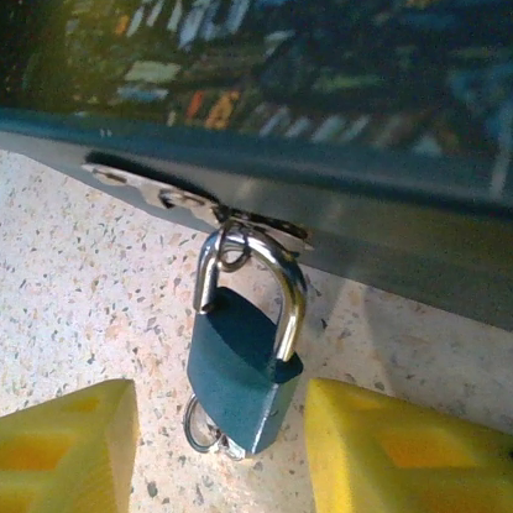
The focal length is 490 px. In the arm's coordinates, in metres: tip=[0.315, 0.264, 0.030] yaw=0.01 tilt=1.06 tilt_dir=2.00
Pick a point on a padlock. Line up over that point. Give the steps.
Padlock: at (242, 367)
Going straight down, the gripper lands at: (220, 403)
Gap right in the picture: about 0.009 m
Gap up in the picture: about 0.005 m
Picture right, in the arm's axes = (cos(yaw), sin(yaw)) = (cos(0.01), sin(0.01)) = (1.000, 0.010)
Picture up, in the arm's axes = (-sin(yaw), cos(yaw)) = (-0.010, 1.000)
Move = gap right * picture right + gap up * picture up = 0.009 * (1.000, 0.010) + 0.005 * (-0.010, 1.000) = (0.009, 0.005) m
Target = tip + move = (0.315, 0.264) + (0.009, 0.005) = (0.324, 0.269) m
Length of the move = sqrt(0.009^2 + 0.005^2) = 0.010 m
Already lined up (within 0.02 m)? 0.010 < 0.02, so yes
